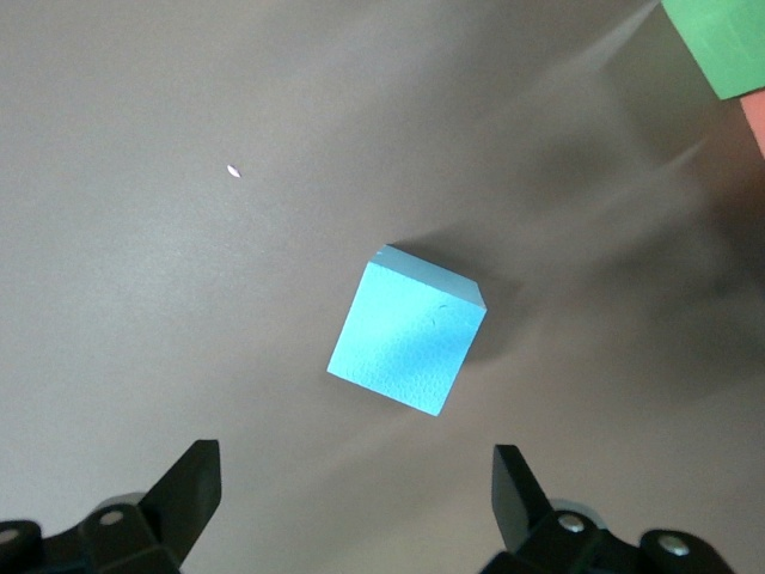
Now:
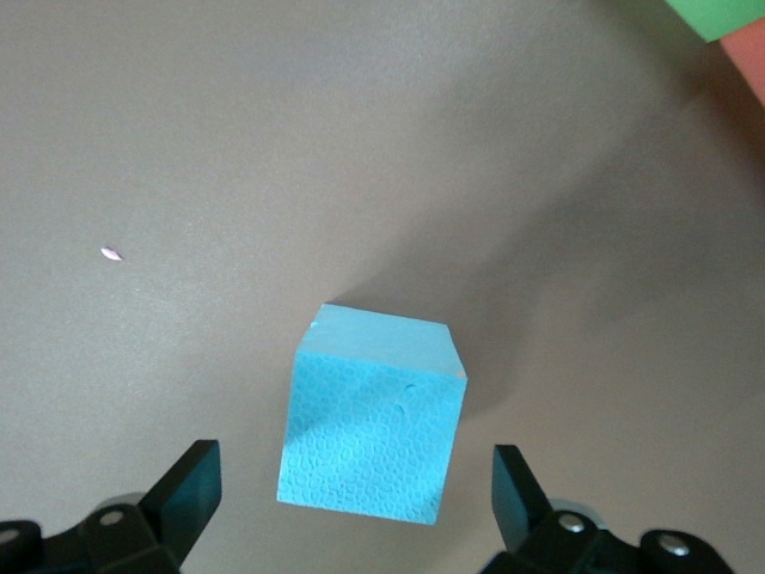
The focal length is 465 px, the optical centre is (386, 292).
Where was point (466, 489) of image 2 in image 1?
[462, 419]
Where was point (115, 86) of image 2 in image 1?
[268, 45]
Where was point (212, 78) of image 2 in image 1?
[342, 53]
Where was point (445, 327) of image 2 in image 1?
[475, 282]
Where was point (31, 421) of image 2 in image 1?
[141, 287]
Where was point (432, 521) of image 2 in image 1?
[436, 413]
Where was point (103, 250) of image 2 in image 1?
[228, 167]
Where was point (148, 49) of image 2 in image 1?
[300, 22]
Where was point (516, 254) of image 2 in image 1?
[544, 238]
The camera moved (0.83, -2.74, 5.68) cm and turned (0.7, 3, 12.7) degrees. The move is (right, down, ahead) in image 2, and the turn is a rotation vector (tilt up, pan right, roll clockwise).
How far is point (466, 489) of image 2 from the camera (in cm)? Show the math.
Same point in image 1: (462, 419)
Lens distortion: small
With the camera's turn undone = (462, 419) rotated by (-0.7, -3, -12.7) degrees = (464, 407)
Parallax in y = 407 - 489 = -82 px
Pixels from centre = 407 - 292 = 115 px
Depth = (focal length · move down - pixels from centre · move ahead) / parallax = (465 · (-2.74) - 115 · 5.68) / (-82) = (-1274.1 - 653.2) / (-82) = -1927.3 / (-82) = 23.5 cm
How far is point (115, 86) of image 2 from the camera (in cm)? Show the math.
Same point in image 1: (268, 45)
Lens distortion: small
With the camera's turn undone = (268, 45) rotated by (-0.7, -3, -12.7) degrees = (191, 83)
Parallax in x = 191 - 115 = 76 px
Pixels from centre = 191 - 386 = -195 px
Depth = (focal length · move right - pixels from centre · move ahead) / parallax = (465 · 0.83 - (-195) · 5.68) / 76 = (385.95 - (-1107.6)) / 76 = 1493.55 / 76 = 19.7 cm
